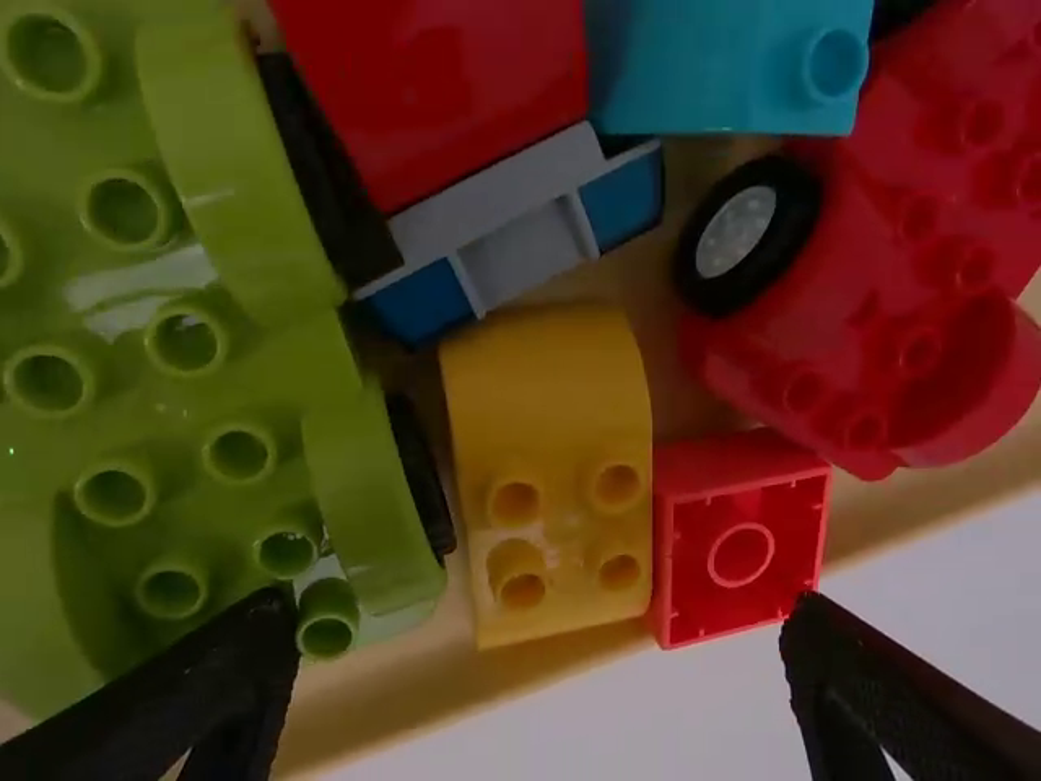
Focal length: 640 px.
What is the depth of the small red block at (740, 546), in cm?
12.1
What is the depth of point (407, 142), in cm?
8.0
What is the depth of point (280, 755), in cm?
12.3
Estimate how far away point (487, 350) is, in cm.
10.0
